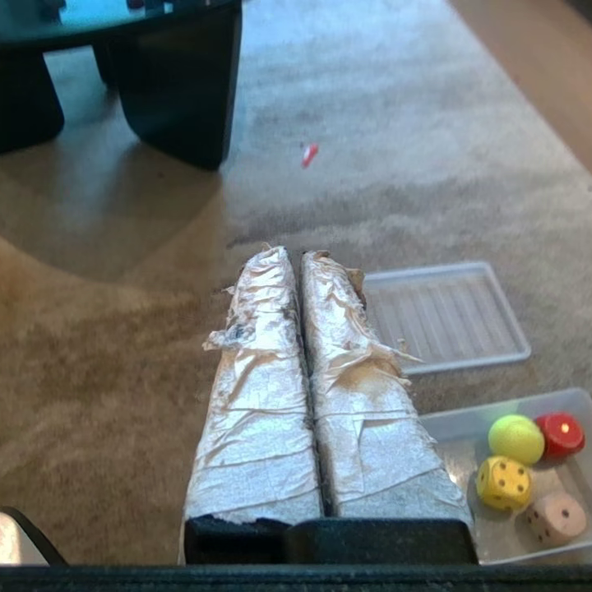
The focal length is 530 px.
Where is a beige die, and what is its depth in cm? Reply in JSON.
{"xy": [556, 516], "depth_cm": 62.4}
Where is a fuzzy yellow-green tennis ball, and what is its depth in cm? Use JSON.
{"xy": [515, 437], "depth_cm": 67.2}
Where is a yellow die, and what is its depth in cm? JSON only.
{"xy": [505, 482], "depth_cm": 64.5}
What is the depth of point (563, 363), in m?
0.80
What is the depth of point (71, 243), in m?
0.94
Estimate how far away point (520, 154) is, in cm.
106.3
